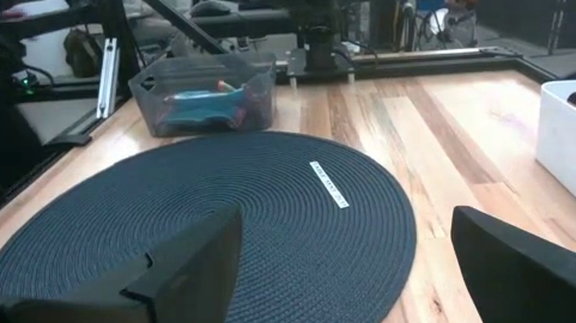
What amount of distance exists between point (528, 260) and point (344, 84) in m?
0.66

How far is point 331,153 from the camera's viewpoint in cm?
47.5

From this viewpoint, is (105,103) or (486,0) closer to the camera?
(105,103)

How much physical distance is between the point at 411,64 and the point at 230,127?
0.39 m

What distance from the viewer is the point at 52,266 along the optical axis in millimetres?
342

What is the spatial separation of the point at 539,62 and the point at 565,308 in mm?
769

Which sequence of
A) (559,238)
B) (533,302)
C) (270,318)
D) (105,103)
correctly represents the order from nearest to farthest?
(533,302) < (270,318) < (559,238) < (105,103)

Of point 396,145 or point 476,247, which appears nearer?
point 476,247

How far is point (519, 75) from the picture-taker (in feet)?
2.18

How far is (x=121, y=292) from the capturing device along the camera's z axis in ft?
0.20

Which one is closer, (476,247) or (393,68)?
(476,247)

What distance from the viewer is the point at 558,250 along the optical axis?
7.4 cm

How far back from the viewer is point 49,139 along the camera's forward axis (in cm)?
60.4

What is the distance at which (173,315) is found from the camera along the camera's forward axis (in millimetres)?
66

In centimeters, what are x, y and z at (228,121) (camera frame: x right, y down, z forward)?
(-8.3, -5.6, 55.0)

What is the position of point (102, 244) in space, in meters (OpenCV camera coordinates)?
(-0.167, 0.075, 0.361)

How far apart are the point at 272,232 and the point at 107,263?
0.14 metres

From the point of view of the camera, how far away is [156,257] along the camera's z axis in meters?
0.07

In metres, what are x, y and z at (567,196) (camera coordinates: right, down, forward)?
(0.267, 0.034, 0.354)

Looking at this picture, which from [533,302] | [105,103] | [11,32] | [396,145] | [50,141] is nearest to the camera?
[533,302]

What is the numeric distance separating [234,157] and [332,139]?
0.13 meters

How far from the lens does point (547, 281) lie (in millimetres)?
67

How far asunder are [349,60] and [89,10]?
1.656ft
